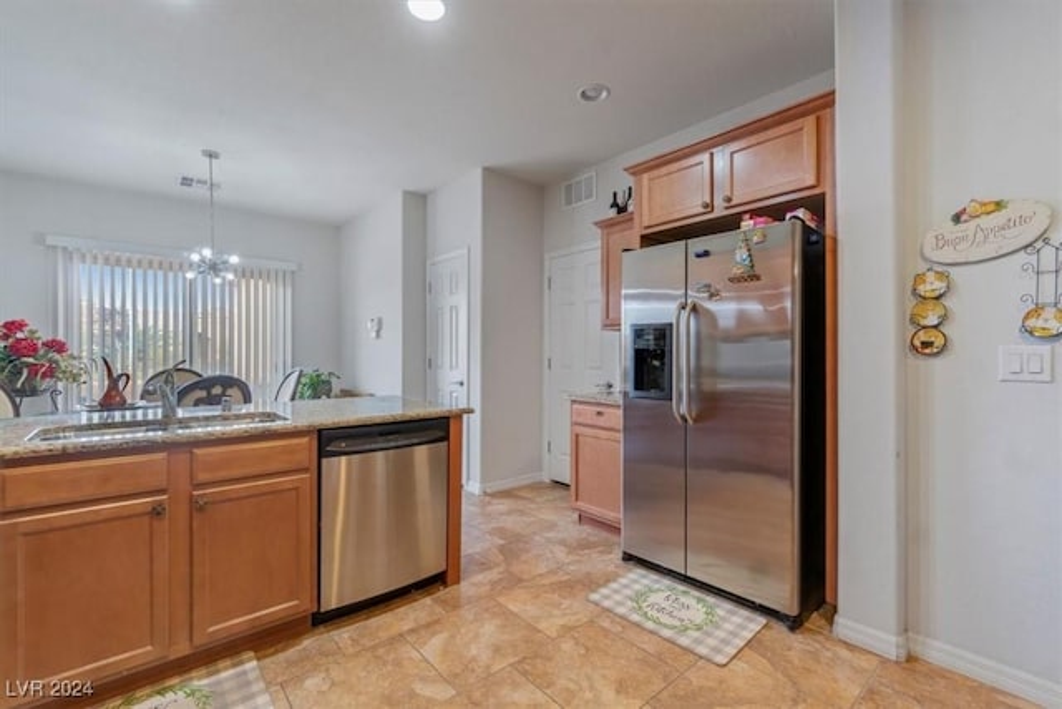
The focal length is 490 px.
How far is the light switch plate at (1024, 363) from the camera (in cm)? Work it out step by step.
Endpoints: (998, 363), (1052, 363)
Real span ≈ 19.1 cm
Span in pixels = 1052 − 998 = 54 px
Depth = focal length × real span / span in pixels = 490 × 19.1 / 54 = 173.3 cm
